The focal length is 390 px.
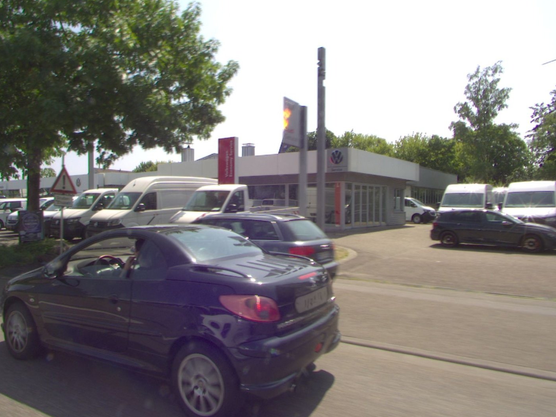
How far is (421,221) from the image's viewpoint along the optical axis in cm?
2996

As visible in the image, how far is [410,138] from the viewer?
66190 mm

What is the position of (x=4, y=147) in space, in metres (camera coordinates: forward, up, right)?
(12.31, 1.96, -9.15)

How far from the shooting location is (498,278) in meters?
9.51

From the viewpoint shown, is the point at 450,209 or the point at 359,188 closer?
the point at 450,209

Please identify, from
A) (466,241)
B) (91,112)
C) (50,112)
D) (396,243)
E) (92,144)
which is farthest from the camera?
(396,243)

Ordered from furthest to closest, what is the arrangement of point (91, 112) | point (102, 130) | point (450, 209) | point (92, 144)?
1. point (450, 209)
2. point (92, 144)
3. point (102, 130)
4. point (91, 112)

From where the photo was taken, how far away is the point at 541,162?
1902 inches

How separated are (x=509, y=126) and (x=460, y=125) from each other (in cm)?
523

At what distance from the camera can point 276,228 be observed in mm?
6513

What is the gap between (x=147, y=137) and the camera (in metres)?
8.96

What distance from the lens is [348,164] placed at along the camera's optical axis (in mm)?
19902

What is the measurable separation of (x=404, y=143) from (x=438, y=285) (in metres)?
58.4

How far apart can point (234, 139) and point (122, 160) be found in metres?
6.95

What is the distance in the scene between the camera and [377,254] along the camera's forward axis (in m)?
13.6

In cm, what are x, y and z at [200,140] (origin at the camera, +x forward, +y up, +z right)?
(1428, 243, -290)

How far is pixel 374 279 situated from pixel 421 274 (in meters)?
1.47

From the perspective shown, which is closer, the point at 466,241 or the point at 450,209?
the point at 466,241

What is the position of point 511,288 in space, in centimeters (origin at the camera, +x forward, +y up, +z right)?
(839, -159, 479)

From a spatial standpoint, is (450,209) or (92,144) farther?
(450,209)

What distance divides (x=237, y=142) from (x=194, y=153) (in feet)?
62.3

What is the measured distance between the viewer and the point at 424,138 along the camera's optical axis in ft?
210

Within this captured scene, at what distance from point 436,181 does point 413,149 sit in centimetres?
1378
